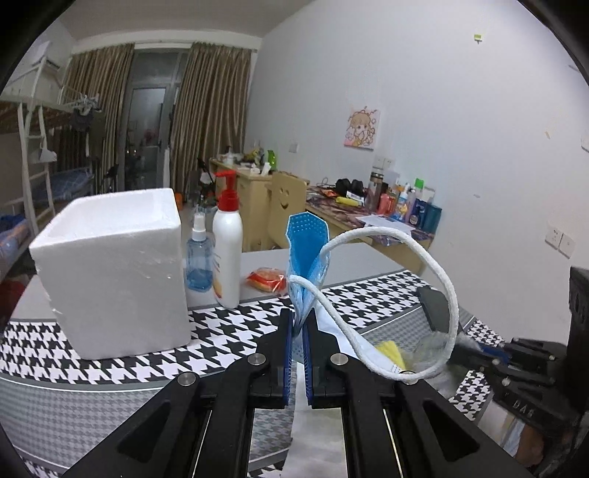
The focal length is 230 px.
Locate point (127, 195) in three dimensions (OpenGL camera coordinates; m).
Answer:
(-0.251, 0.090, -0.260)

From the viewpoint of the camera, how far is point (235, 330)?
29.5 cm

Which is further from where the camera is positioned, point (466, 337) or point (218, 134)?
point (218, 134)

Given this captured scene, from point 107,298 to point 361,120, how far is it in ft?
5.589

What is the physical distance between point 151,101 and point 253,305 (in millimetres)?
3906

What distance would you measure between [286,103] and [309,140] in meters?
0.746

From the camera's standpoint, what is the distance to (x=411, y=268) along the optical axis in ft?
3.533

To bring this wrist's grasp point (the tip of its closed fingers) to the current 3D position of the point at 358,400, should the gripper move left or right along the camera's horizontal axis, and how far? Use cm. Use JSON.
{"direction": "right", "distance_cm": 2.0}

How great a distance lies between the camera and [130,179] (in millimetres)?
2799

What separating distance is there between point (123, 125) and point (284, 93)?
98.85 inches

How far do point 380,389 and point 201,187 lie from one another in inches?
128.39

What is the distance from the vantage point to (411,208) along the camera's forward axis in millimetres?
1097

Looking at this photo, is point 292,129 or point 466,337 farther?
point 292,129

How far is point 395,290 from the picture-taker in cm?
46.4

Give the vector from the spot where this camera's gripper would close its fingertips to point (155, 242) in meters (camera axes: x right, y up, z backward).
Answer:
(-0.126, 0.047, -0.044)

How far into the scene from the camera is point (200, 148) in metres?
3.076

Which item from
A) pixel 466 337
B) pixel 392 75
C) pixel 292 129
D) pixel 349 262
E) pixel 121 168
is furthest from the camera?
pixel 121 168

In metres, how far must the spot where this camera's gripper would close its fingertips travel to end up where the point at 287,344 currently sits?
0.040

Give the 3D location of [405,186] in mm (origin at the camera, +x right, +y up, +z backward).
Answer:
(618, 396, -1137)

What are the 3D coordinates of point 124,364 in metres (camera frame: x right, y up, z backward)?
(-0.207, -0.131, -0.192)

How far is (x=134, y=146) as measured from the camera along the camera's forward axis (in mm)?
2589

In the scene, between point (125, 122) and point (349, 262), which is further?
point (125, 122)

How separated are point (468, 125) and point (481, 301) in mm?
912

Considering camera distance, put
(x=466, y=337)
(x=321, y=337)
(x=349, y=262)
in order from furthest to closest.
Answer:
(x=349, y=262) → (x=466, y=337) → (x=321, y=337)

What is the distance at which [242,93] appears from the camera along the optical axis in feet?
9.628

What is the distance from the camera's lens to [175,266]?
0.197 metres

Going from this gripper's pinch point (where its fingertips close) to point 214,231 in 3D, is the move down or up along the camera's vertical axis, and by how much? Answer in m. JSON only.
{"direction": "up", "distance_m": 0.068}
